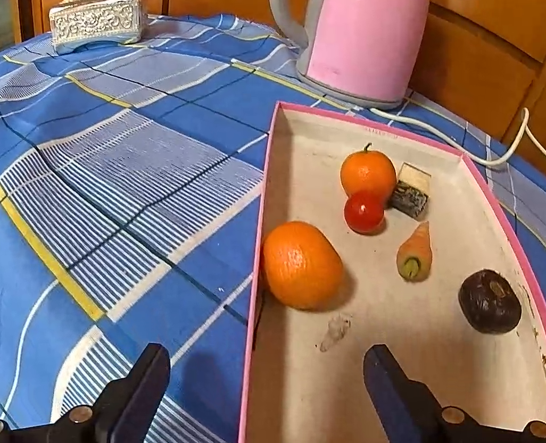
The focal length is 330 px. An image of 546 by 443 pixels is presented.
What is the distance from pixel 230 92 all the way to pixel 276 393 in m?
0.303

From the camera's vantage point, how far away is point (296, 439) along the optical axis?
11.3 centimetres

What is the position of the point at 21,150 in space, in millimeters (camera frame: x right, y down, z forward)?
(-213, -68, 215)

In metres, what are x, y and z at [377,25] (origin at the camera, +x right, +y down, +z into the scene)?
(0.110, -0.213, 0.293)

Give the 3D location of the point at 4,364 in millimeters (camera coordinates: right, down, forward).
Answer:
(-156, 77, 128)

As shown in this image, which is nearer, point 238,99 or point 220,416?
point 220,416

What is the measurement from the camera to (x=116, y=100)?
304 millimetres

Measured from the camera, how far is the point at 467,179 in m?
0.260

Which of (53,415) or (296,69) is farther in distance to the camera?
(296,69)

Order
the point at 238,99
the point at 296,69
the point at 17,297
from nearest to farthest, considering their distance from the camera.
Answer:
1. the point at 17,297
2. the point at 238,99
3. the point at 296,69

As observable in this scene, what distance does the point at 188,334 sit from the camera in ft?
0.455

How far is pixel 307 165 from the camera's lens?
25.1cm

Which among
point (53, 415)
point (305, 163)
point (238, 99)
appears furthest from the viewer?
point (238, 99)

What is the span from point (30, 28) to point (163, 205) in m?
1.818

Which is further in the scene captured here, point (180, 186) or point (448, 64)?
point (448, 64)

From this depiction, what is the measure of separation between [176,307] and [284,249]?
0.194 ft

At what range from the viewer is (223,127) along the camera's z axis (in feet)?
0.919

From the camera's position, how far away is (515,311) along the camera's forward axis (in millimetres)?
150

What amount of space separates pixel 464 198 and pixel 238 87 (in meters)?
0.260

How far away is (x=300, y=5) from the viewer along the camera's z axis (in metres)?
0.492

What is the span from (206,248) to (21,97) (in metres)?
0.348

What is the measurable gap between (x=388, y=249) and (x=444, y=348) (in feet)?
0.237

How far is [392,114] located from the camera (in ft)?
1.144
